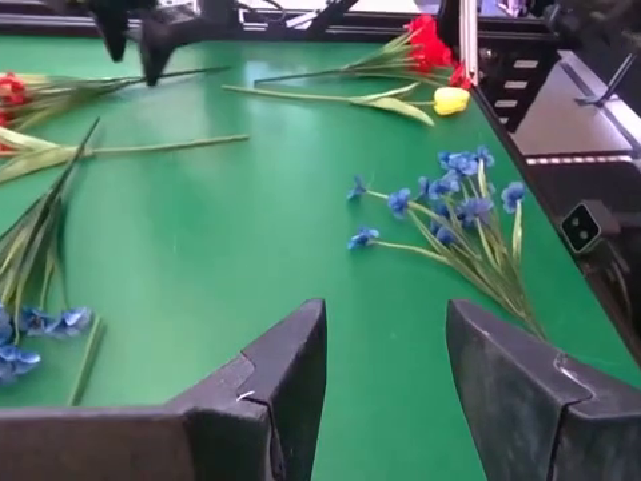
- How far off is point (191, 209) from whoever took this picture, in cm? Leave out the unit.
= 46.0
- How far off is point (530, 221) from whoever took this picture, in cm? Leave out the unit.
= 49.9
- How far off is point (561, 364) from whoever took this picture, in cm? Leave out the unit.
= 6.7
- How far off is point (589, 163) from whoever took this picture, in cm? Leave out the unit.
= 210.4
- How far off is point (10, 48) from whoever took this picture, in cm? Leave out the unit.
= 59.2
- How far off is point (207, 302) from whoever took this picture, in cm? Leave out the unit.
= 39.4
